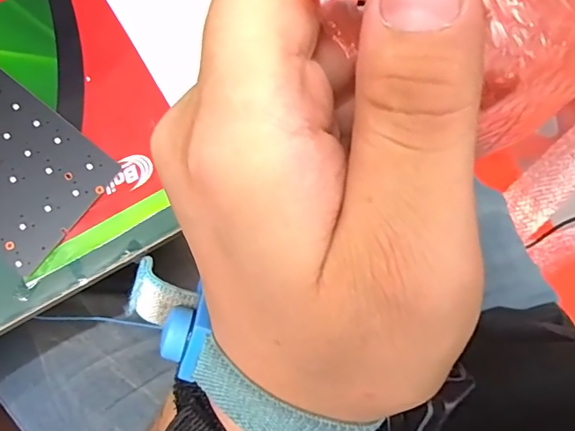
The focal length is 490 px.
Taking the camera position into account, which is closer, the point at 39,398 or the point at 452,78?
the point at 452,78

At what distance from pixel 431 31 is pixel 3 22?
33.8cm

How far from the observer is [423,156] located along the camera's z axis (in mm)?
92

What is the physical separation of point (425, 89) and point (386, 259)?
0.031m

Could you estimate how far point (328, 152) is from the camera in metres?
0.099

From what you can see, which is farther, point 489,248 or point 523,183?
point 523,183

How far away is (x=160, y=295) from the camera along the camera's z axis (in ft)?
0.509

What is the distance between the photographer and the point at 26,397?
0.434 metres

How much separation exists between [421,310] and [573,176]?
1.138 m

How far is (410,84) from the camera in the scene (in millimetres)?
91

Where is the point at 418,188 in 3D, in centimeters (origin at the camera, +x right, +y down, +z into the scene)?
(2.2, -0.5, 9.2)

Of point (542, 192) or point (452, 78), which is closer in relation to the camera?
point (452, 78)

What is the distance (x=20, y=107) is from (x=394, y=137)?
0.298 m

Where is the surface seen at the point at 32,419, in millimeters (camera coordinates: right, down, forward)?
(-239, 192, 435)

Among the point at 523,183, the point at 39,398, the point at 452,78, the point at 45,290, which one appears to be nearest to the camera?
the point at 452,78

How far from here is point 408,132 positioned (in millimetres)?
92

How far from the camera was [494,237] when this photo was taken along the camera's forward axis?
0.461 m

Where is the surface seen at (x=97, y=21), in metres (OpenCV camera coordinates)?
(-0.135, -0.139, 0.327)

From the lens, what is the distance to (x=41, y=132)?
0.304 metres

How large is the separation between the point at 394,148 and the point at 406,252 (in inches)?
0.73

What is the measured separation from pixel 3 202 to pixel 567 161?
1089mm

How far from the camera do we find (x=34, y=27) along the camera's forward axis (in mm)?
319

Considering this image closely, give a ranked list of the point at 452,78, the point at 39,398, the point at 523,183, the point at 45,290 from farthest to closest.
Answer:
the point at 523,183
the point at 39,398
the point at 45,290
the point at 452,78
